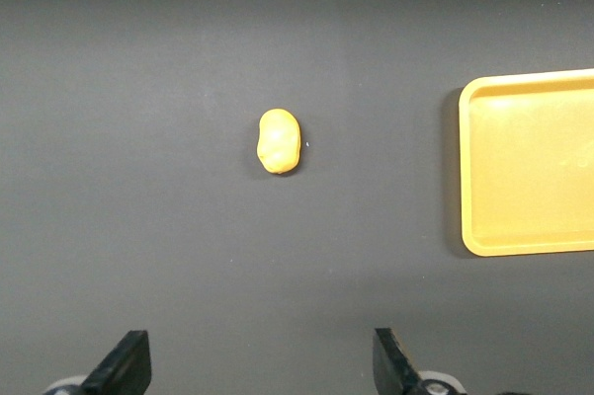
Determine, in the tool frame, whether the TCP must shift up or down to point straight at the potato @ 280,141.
Up.
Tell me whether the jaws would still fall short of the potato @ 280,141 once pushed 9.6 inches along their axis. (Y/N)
Y.
